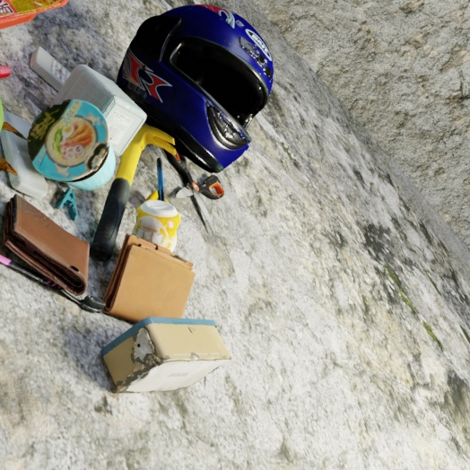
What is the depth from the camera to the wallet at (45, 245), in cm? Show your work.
Edge pixels: (3, 216), (87, 275)
Real size across the view ≈ 12.3 cm
Size in the image = √((87 − 3)² + (275 − 216)²) = 103 px
Focal length ≈ 820 px
Distance from the camera = focal length × real size ÷ size in the image = 820 × 12.3 ÷ 103 = 97.9 cm
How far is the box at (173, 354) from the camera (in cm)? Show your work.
Edge pixels: (109, 376), (218, 331)
Real size across the view ≈ 14.5 cm
Size in the image = √((218 − 109)² + (376 − 331)²) = 118 px
Distance from the camera = focal length × real size ÷ size in the image = 820 × 14.5 ÷ 118 = 100.8 cm
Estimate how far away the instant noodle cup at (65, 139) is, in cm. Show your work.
Edge pixels: (79, 99), (79, 189)
Real size across the view ≈ 12.1 cm
Size in the image = 189 − 99 = 90 px
Distance from the camera = focal length × real size ÷ size in the image = 820 × 12.1 ÷ 90 = 110.2 cm
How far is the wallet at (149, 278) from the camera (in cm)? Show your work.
Edge pixels: (159, 246), (132, 322)
Real size across the view ≈ 10.6 cm
Size in the image = √((159 − 132)² + (322 − 246)²) = 81 px
Distance from the camera = focal length × real size ÷ size in the image = 820 × 10.6 ÷ 81 = 107.3 cm
